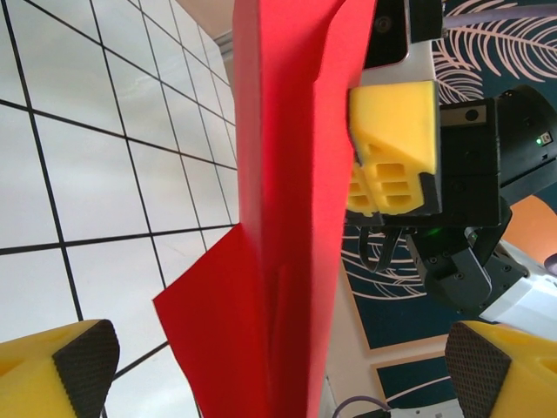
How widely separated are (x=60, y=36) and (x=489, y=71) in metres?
0.718

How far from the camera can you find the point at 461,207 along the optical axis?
165 mm

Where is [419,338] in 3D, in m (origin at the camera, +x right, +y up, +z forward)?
(0.298, -0.265, 0.713)

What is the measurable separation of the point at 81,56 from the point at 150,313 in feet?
0.796

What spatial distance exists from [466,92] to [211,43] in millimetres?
527

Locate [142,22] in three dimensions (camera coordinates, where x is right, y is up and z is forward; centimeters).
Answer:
(-17.6, 24.7, 44.6)

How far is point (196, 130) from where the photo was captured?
0.509m

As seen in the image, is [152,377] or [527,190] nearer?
[527,190]

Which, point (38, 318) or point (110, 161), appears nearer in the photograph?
point (38, 318)

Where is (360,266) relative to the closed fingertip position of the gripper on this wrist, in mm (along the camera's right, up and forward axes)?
(180, -87, 651)

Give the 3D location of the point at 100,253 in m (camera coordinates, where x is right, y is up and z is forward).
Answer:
(-0.138, -0.033, 0.268)

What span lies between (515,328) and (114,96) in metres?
0.430

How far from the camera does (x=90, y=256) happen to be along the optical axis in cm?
25.8

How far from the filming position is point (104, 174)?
0.977 ft

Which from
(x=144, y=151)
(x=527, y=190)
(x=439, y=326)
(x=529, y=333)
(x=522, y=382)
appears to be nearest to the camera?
(x=522, y=382)

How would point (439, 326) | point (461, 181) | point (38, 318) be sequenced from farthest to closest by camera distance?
point (439, 326)
point (38, 318)
point (461, 181)

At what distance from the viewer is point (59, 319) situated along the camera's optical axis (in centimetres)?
21.9

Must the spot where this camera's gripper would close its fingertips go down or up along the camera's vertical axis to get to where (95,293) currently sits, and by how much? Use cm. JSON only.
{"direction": "down", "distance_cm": 2.6}

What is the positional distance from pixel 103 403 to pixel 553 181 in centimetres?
28.9

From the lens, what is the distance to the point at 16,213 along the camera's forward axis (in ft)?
0.700

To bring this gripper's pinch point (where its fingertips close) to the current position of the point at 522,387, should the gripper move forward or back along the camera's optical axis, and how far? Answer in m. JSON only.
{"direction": "back", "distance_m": 0.028}

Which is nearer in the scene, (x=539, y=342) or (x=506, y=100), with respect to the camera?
(x=539, y=342)

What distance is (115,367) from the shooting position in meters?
0.094

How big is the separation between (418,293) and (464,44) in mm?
512

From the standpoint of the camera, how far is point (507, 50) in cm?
65.4

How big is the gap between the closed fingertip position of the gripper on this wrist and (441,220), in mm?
113

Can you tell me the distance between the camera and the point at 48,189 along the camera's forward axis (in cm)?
24.0
